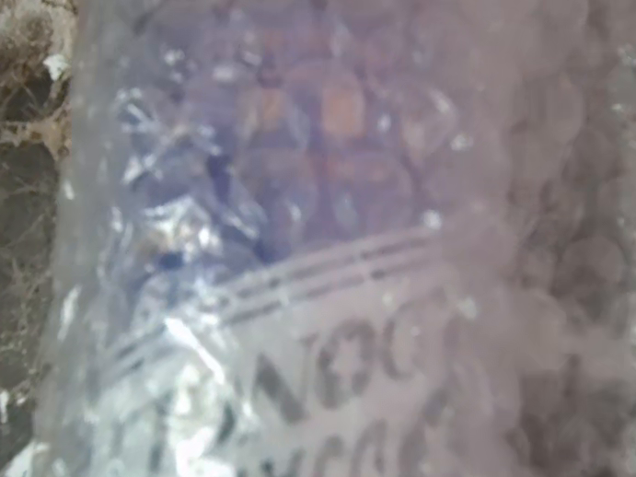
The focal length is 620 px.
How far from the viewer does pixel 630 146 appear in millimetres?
116

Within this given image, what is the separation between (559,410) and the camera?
106mm

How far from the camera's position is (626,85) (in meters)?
0.119

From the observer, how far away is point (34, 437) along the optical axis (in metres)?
0.125

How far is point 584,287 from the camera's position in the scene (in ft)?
0.363

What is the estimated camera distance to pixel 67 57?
150 millimetres

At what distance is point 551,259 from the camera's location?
0.113 metres

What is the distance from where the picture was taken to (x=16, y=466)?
124mm

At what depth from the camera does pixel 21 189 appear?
0.143 metres
